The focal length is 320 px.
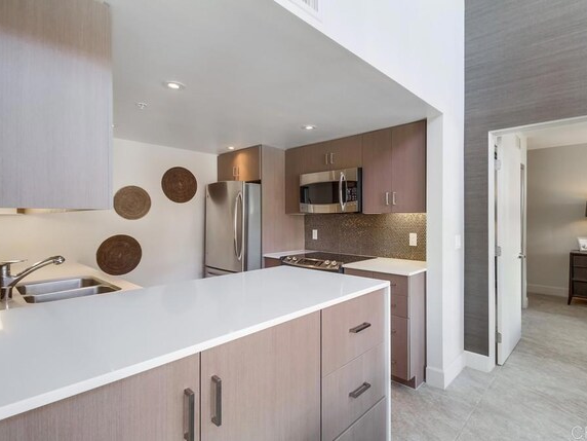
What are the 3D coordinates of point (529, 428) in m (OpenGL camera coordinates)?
(1.50, -1.32, -1.96)

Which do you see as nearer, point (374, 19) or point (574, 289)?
point (374, 19)

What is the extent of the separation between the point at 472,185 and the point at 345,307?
78.3 inches

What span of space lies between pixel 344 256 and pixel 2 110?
2979 mm

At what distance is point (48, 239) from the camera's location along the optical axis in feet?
10.3

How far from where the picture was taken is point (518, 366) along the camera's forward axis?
2737 mm

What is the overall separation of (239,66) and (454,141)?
1867mm

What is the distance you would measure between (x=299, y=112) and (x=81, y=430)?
227cm

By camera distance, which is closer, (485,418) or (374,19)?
(374,19)

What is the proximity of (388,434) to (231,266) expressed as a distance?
2.43 meters

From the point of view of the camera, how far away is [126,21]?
1379 millimetres

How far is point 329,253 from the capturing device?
377 cm

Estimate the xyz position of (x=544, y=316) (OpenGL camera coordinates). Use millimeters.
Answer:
(3303, -1257, -4053)

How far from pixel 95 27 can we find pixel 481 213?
2828 mm

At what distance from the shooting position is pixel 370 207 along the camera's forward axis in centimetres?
304

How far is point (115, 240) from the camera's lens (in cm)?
351

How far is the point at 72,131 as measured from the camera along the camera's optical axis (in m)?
1.18

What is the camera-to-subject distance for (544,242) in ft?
16.7

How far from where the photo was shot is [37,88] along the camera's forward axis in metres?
1.11

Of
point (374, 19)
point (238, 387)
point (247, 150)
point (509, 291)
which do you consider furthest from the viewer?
point (247, 150)

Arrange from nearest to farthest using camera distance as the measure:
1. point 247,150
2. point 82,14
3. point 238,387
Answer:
point 238,387
point 82,14
point 247,150

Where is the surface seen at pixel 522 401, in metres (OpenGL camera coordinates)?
(1.66, -1.31, -2.24)

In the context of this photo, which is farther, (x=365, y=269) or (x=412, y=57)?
(x=365, y=269)
